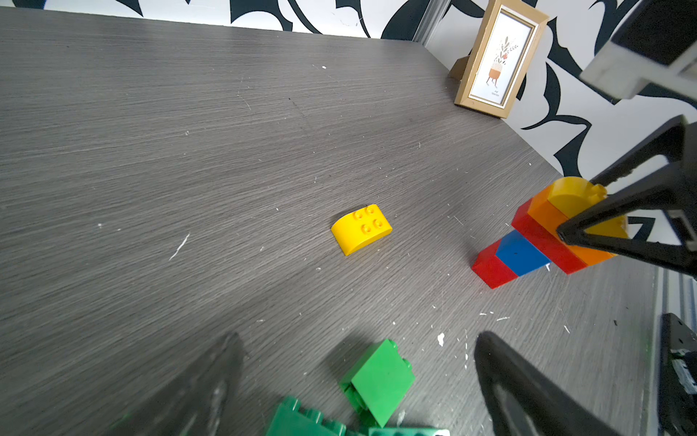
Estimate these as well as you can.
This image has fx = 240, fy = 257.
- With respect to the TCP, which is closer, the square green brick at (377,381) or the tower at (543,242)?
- My pick is the square green brick.
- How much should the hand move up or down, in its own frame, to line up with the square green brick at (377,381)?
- The gripper should go 8.2 cm down.
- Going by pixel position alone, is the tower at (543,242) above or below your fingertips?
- The tower at (543,242) appears above the fingertips in the picture.
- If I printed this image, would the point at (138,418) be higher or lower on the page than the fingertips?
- In the image, the point at (138,418) appears lower than the fingertips.
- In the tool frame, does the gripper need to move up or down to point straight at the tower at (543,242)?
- You'd move down.
